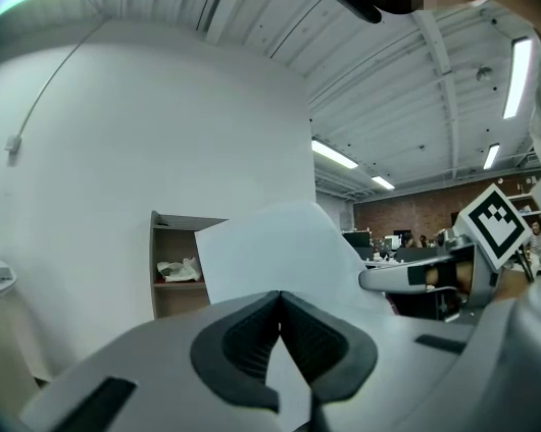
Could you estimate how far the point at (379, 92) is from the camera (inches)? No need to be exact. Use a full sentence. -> Measured from the camera, the point at (379, 92) is 51 inches away.
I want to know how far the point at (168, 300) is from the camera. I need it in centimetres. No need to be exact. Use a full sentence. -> In this image, the depth of the point at (168, 300) is roughly 57 centimetres.
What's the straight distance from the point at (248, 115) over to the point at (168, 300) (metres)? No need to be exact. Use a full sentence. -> Measured in 3D, the distance from the point at (248, 115) to the point at (168, 300) is 1.12 metres.
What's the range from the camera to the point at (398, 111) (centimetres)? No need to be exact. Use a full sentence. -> The point at (398, 111) lies at roughly 149 centimetres from the camera.
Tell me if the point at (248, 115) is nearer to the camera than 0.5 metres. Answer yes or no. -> no
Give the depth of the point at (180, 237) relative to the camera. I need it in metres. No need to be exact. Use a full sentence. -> Seen from the camera, the point at (180, 237) lies at a depth of 0.64 metres.
